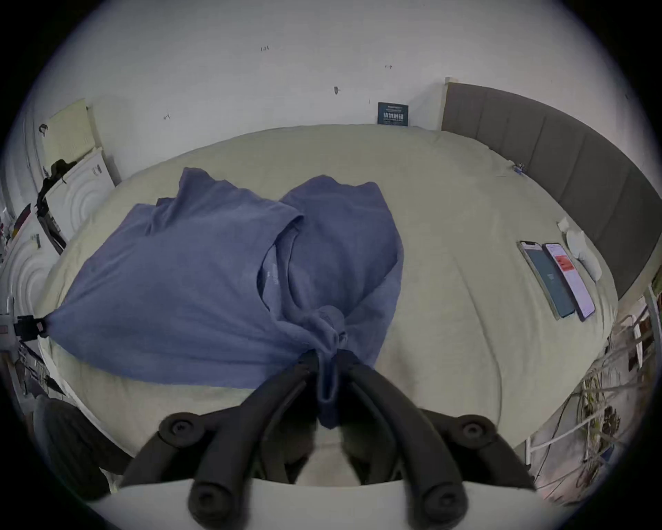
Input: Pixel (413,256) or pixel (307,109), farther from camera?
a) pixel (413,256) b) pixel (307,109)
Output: b
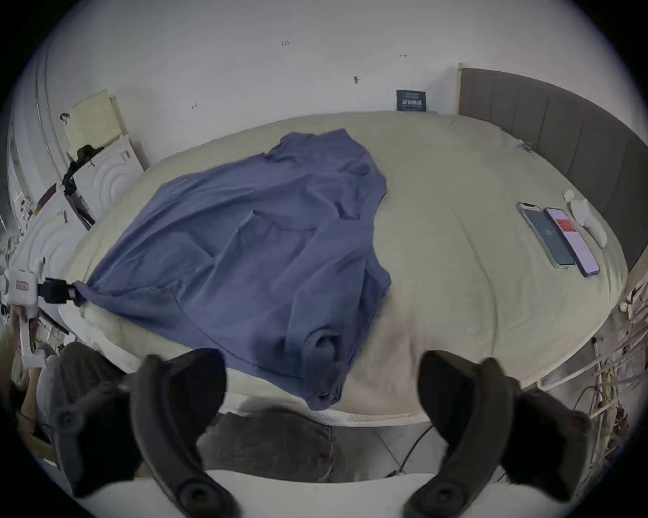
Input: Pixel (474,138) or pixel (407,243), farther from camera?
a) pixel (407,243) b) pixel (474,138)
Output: b
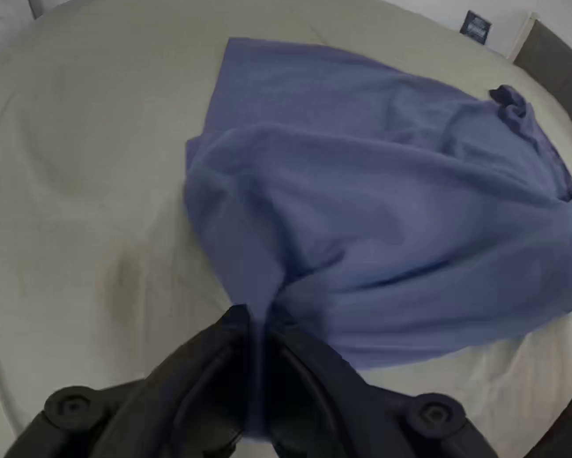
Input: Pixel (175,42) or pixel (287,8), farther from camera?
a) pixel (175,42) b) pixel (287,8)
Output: b
